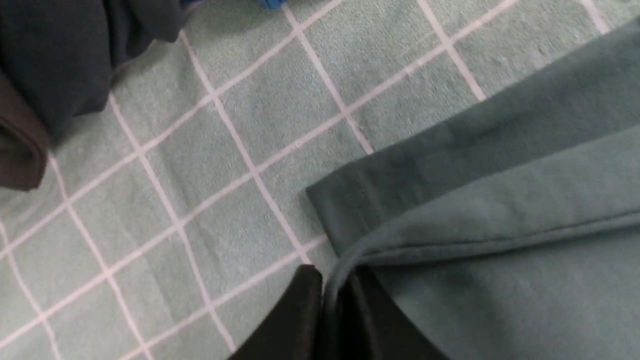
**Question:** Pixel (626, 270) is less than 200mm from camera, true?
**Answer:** Yes.

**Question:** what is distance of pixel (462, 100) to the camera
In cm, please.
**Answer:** 17.4cm, roughly.

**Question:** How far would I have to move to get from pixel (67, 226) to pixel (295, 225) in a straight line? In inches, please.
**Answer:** Straight line: 4.7in.

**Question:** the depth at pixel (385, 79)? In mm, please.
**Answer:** 182mm from the camera.

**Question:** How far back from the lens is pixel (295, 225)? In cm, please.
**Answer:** Pixel (295, 225) sits about 19.2cm away.

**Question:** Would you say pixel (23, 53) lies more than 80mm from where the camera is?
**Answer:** Yes.

